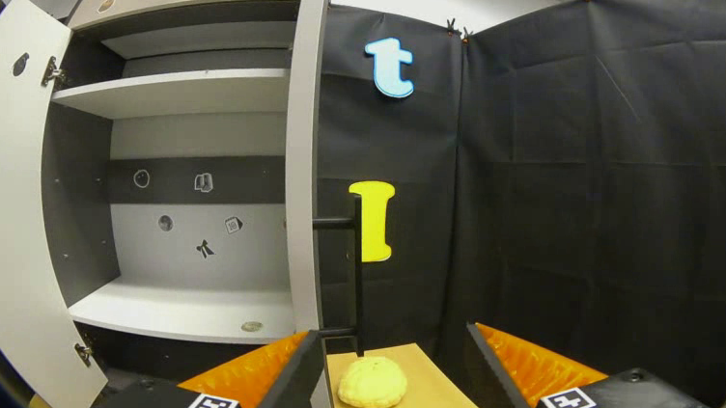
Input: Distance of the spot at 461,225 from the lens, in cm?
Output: It's about 116 centimeters away.
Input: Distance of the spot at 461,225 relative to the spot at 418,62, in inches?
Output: Roughly 30 inches.
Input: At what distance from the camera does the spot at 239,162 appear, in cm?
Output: It's about 68 centimeters away.
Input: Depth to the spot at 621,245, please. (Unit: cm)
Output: Around 56 centimeters.
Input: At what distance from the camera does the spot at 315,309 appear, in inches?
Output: About 7 inches.
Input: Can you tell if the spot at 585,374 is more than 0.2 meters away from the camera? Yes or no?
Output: no
